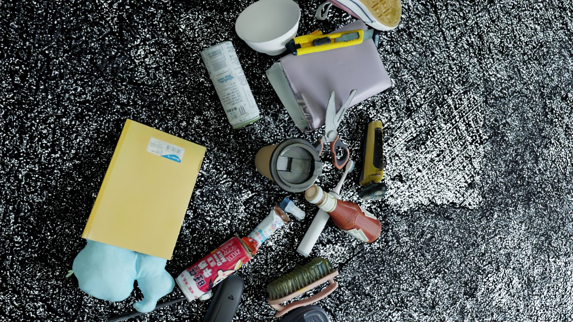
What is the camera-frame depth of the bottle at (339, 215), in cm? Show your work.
Edges: (305, 190), (379, 235)
True size parallel to the image plane ≈ 17.2 cm
Size in pixels = √((379 − 305)² + (235 − 190)²) = 87 px
Focal length ≈ 410 px
Depth = focal length × true size ÷ size in pixels = 410 × 17.2 ÷ 87 = 81.1 cm
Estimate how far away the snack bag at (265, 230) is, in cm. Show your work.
Edges: (246, 247), (284, 211)
True size parallel to the image plane ≈ 10.1 cm
Size in pixels = √((284 − 246)² + (247 − 211)²) = 52 px
Depth = focal length × true size ÷ size in pixels = 410 × 10.1 ÷ 52 = 79.6 cm
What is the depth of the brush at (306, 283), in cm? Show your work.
Edges: (269, 304), (336, 269)
True size parallel to the image plane ≈ 14.9 cm
Size in pixels = √((336 − 269)² + (304 − 269)²) = 76 px
Depth = focal length × true size ÷ size in pixels = 410 × 14.9 ÷ 76 = 80.4 cm
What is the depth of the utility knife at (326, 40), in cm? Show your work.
Edges: (285, 46), (379, 35)
True size parallel to the image plane ≈ 16.8 cm
Size in pixels = √((379 − 285)² + (46 − 35)²) = 95 px
Depth = focal length × true size ÷ size in pixels = 410 × 16.8 ÷ 95 = 72.5 cm
